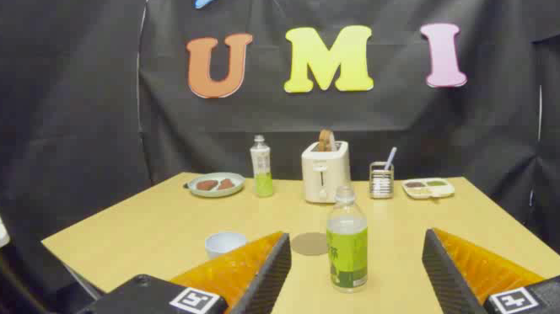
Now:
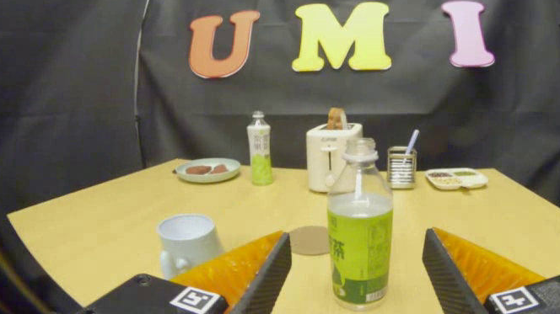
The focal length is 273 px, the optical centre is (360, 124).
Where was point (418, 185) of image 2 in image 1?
[396, 195]
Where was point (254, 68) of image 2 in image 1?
[249, 89]
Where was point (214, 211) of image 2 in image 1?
[231, 223]
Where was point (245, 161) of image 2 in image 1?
[248, 175]
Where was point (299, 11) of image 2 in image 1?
[289, 34]
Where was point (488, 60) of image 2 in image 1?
[461, 80]
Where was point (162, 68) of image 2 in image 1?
[162, 88]
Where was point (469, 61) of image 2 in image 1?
[443, 82]
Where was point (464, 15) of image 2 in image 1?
[440, 38]
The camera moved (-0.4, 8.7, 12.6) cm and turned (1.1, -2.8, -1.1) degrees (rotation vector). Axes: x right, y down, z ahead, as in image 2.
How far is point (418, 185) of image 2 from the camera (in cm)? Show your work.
Match in image 1: (396, 195)
Lens distortion: too large to triangulate
Estimated depth ≈ 67.4 cm
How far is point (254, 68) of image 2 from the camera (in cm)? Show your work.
Match in image 1: (249, 89)
Lens distortion: too large to triangulate
Estimated depth ≈ 93.7 cm
